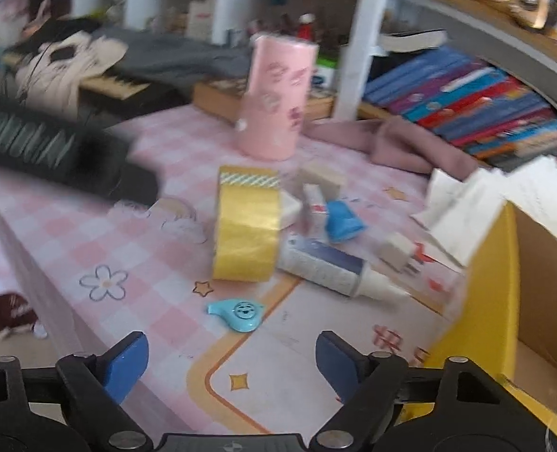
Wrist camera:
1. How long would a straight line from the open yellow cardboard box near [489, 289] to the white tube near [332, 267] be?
It's about 127 millimetres.
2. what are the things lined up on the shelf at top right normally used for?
reading
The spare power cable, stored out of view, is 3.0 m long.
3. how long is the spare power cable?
The spare power cable is 3.0 m long.
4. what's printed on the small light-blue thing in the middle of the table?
a little face
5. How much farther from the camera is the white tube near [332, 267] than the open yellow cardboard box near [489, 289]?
I'd say 82 millimetres.
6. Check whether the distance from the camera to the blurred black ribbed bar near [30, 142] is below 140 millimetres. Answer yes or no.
yes
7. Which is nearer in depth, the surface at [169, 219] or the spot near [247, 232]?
The spot near [247, 232], it seems.
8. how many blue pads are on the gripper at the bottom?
There are two blue pads.
